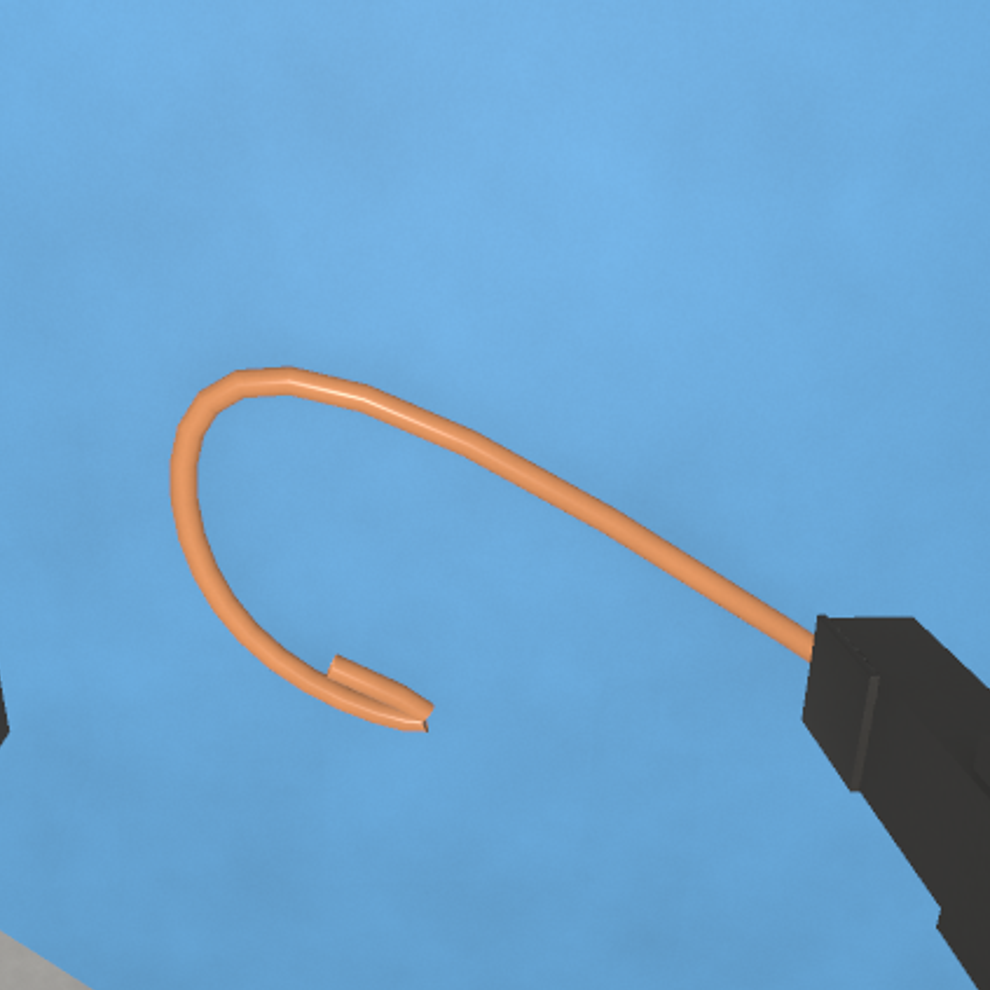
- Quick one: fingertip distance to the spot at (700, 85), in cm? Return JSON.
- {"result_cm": 13.8}
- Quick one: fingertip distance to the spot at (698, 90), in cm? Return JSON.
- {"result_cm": 13.8}
